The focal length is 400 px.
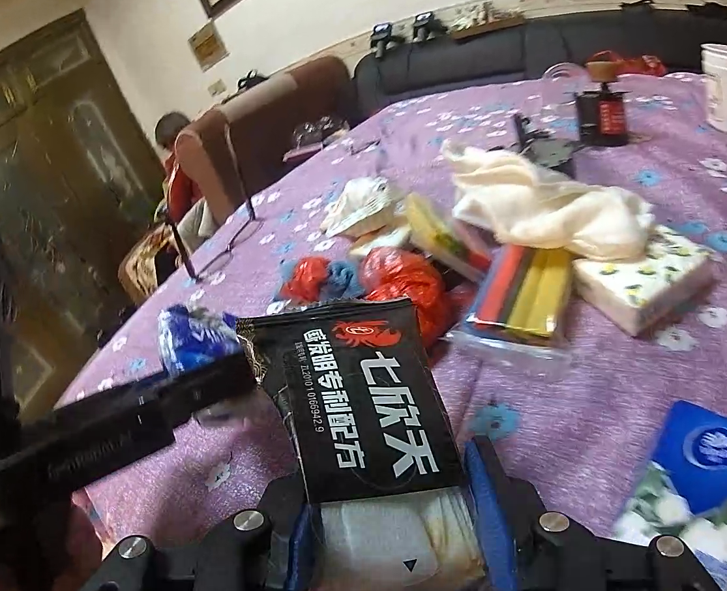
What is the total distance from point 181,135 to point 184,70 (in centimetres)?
157.7

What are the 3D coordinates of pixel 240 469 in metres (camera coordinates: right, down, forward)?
(-0.071, 0.096, 0.203)

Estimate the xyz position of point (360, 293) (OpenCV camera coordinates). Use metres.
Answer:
(-0.002, -0.001, 0.278)

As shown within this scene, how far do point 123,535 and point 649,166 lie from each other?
0.51 metres

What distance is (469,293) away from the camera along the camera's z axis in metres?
0.24

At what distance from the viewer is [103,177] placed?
8.850ft

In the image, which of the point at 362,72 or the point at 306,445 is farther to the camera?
the point at 362,72

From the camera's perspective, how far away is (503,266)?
0.761 ft

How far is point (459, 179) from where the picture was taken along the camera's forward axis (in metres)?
0.25

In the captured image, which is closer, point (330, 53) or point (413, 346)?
point (413, 346)

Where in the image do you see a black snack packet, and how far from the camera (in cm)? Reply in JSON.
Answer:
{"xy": [364, 404], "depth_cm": 11.0}

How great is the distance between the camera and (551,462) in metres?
0.14

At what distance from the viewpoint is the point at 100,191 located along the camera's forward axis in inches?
106.04

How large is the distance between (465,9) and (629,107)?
55.03 inches

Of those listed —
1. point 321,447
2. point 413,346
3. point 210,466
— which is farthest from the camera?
point 210,466

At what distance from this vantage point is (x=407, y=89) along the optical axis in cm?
157.6

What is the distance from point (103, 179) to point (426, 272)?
135.59 inches

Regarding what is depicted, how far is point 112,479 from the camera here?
238 mm

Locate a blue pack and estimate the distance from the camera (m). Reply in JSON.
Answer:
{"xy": [709, 463], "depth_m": 0.092}
